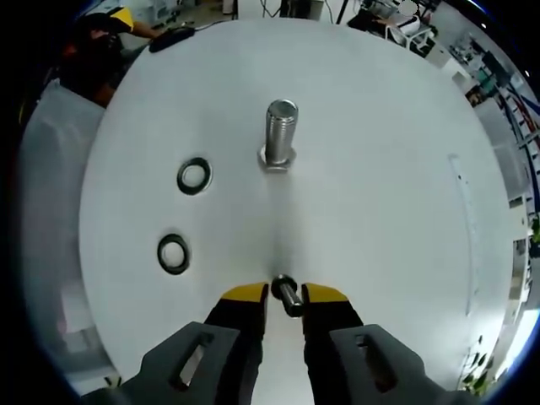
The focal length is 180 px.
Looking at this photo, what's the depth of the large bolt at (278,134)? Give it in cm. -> 11 centimeters
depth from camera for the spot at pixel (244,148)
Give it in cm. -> 16 centimeters
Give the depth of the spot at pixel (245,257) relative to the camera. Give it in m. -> 0.14 meters
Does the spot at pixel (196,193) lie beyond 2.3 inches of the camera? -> yes
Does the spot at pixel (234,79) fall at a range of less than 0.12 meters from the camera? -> no
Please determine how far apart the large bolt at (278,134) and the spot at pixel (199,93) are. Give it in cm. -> 15 centimeters
